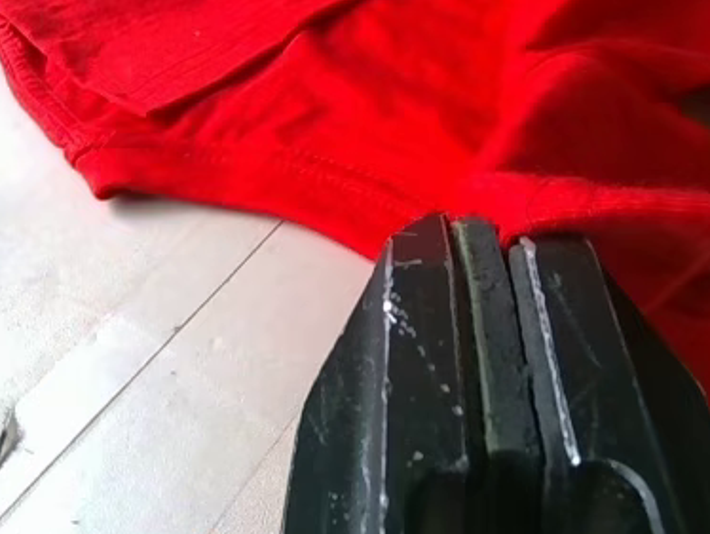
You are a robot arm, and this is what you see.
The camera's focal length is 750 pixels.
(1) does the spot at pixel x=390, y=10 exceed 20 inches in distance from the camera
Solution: no
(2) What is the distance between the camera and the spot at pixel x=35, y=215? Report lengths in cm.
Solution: Roughly 21.1 centimetres from the viewpoint.
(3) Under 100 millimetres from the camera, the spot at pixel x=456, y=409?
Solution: yes
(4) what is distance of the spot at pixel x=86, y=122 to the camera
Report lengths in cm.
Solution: It's roughly 22.7 centimetres from the lens.
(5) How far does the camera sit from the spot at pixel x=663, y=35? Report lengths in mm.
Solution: 218 millimetres or so.
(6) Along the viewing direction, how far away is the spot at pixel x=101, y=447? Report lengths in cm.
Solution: I'd estimate 16.2 centimetres.
